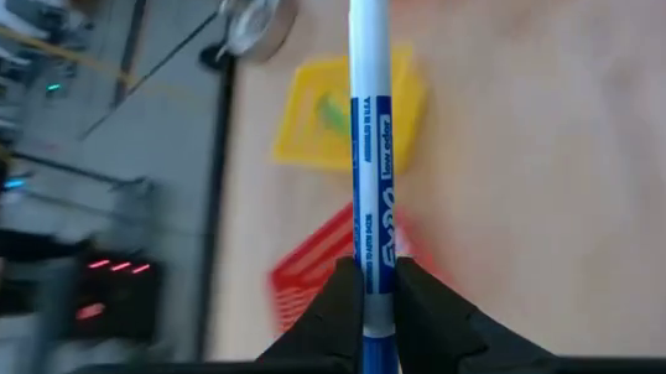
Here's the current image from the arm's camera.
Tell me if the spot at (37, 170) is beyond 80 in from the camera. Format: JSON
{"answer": true}

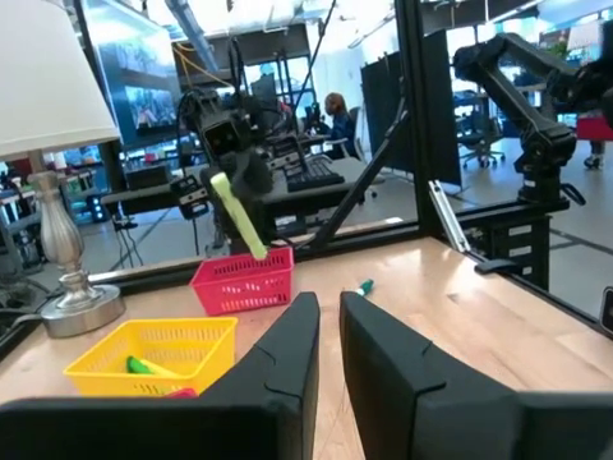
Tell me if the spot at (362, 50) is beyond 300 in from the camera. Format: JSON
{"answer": false}

